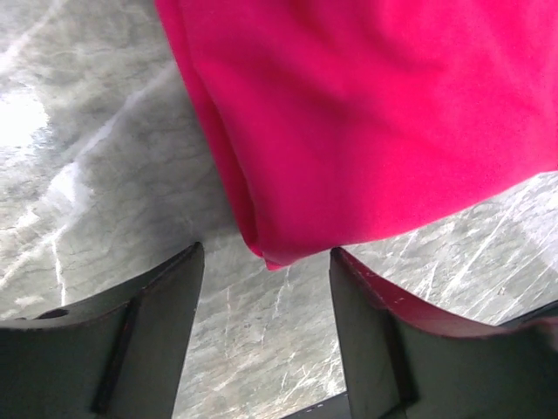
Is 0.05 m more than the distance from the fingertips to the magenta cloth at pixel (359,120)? No.
